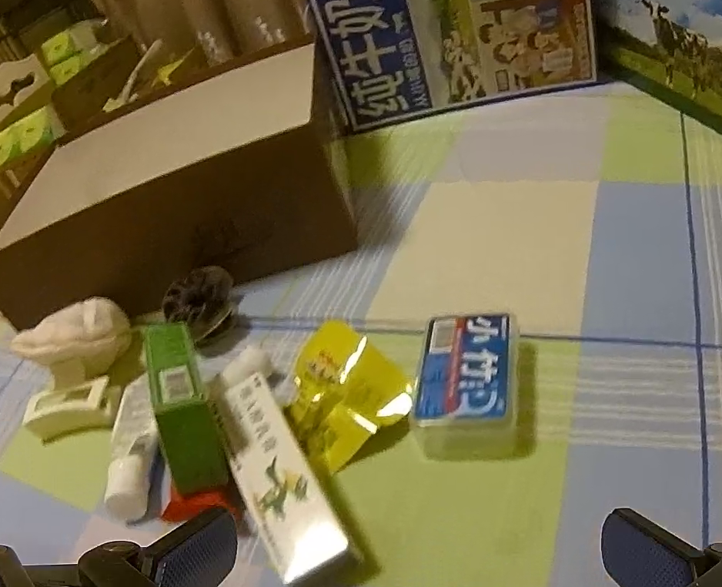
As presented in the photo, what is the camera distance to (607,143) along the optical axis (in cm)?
48.3

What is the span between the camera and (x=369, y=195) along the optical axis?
0.519 metres

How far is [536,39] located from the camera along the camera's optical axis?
54.0 centimetres

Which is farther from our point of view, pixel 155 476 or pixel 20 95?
pixel 20 95

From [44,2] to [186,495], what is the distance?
83.76 inches

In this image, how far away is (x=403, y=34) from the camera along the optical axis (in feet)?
1.769

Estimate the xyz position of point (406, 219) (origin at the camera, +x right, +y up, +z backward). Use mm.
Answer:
(37, 61, -476)

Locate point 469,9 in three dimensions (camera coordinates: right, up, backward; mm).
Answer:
(100, 287, -520)

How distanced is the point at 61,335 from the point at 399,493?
0.912ft

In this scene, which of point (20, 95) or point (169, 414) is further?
point (20, 95)

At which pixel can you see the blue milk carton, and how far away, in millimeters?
(452, 8), 520 millimeters

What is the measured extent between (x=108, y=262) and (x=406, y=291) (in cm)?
24.6

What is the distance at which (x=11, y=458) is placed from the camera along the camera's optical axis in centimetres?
41.1

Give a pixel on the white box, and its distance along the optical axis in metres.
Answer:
[286, 482], 0.281 metres

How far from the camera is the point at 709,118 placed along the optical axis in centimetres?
45.7

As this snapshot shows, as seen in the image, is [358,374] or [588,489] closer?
[588,489]

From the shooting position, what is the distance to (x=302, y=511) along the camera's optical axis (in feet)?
0.879

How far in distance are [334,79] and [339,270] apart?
239 mm

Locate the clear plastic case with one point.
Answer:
(471, 374)

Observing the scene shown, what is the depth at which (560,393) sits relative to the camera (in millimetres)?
313
